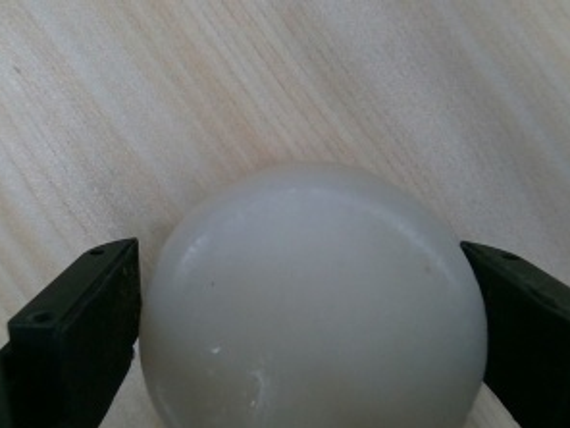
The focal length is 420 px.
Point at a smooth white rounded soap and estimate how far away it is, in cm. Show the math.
Pixel: (314, 322)
Endpoints: (143, 313), (482, 313)
Size in the image = 482 − 143 = 339 px
Physical size ≈ 5.4 cm
Distance from the camera = focal length × physical size ÷ size in the image = 420 × 5.4 ÷ 339 = 6.7 cm
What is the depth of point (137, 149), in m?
0.11
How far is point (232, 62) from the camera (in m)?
0.10
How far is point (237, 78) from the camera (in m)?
0.10
